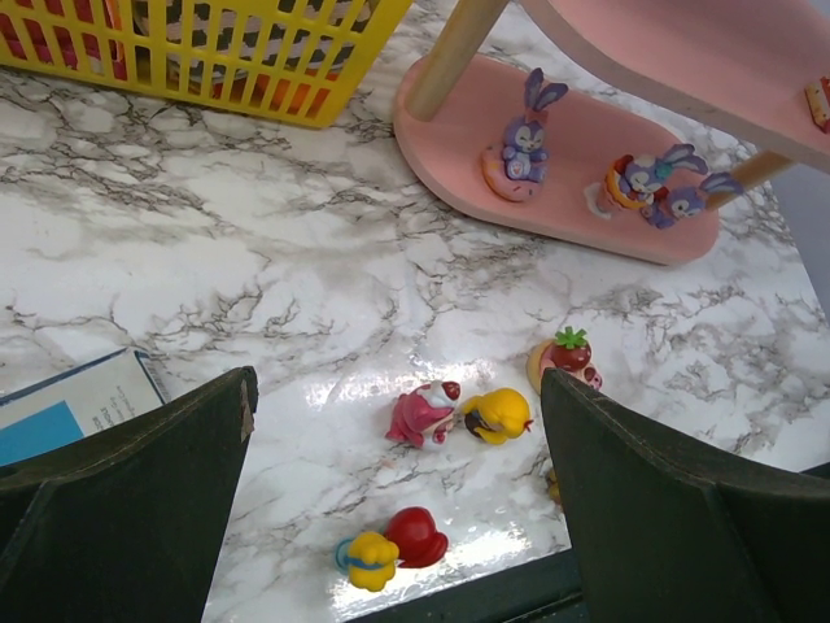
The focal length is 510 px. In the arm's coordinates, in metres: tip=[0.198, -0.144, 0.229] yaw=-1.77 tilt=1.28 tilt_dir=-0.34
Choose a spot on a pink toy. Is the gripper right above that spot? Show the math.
Pink toy: pixel (422, 414)
Where the gripper would land: (276, 456)
Offset right in the picture ≈ 0.083 m
Offset up in the picture ≈ 0.025 m
Picture right, in the arm's axes = (cos(yaw), sin(yaw)) = (cos(-1.77), sin(-1.77)) = (-0.198, -0.980)
Picture up, in the arm's axes = (-sin(yaw), cos(yaw)) = (0.980, -0.198)
Move = offset right × picture right + offset up × picture up = 0.083 × (-0.198, -0.980) + 0.025 × (0.980, -0.198) = (0.008, -0.086) m
Target = tip + move = (0.198, -0.144) + (0.008, -0.086) = (0.206, -0.230) m
Distance to move = √(0.008² + (-0.086)²) = 0.086 m
Lined up (within 0.02 m)? 0.086 ≥ 0.02, so no
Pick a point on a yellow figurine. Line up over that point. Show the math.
Yellow figurine: pixel (497, 415)
Where the gripper would land: (276, 456)
Offset right in the picture ≈ 0.142 m
Offset up in the picture ≈ 0.029 m
Picture right, in the arm's axes = (cos(yaw), sin(yaw)) = (cos(-1.77), sin(-1.77)) = (-0.198, -0.980)
Picture up, in the arm's axes = (-sin(yaw), cos(yaw)) = (0.980, -0.198)
Move = offset right × picture right + offset up × picture up = 0.142 × (-0.198, -0.980) + 0.029 × (0.980, -0.198) = (0.000, -0.145) m
Target = tip + move = (0.198, -0.144) + (0.000, -0.145) = (0.198, -0.289) m
Distance to move = √(0.000² + (-0.145)²) = 0.145 m
Lined up before the move (within 0.02 m)? 0.145 ≥ 0.02, so no
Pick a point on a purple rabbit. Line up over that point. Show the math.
Purple rabbit: pixel (523, 155)
Where the gripper would land: (276, 456)
Offset right in the picture ≈ 0.174 m
Offset up in the picture ≈ 0.250 m
Picture right, in the arm's axes = (cos(yaw), sin(yaw)) = (cos(-1.77), sin(-1.77)) = (-0.198, -0.980)
Picture up, in the arm's axes = (-sin(yaw), cos(yaw)) = (0.980, -0.198)
Move = offset right × picture right + offset up × picture up = 0.174 × (-0.198, -0.980) + 0.250 × (0.980, -0.198) = (0.211, -0.220) m
Target = tip + move = (0.198, -0.144) + (0.211, -0.220) = (0.409, -0.364) m
Distance to move = √(0.211² + (-0.220)²) = 0.305 m
Lined up before the move (within 0.02 m)? 0.305 ≥ 0.02, so no
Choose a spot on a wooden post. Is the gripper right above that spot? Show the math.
Wooden post: pixel (450, 46)
Where the gripper would land: (276, 456)
Offset right in the picture ≈ 0.080 m
Offset up in the picture ≈ 0.285 m
Picture right, in the arm's axes = (cos(yaw), sin(yaw)) = (cos(-1.77), sin(-1.77)) = (-0.198, -0.980)
Picture up, in the arm's axes = (-sin(yaw), cos(yaw)) = (0.980, -0.198)
Move = offset right × picture right + offset up × picture up = 0.080 × (-0.198, -0.980) + 0.285 × (0.980, -0.198) = (0.263, -0.135) m
Target = tip + move = (0.198, -0.144) + (0.263, -0.135) = (0.461, -0.279) m
Distance to move = √(0.263² + (-0.135)²) = 0.296 m
Lined up (within 0.02 m)? 0.296 ≥ 0.02, so no
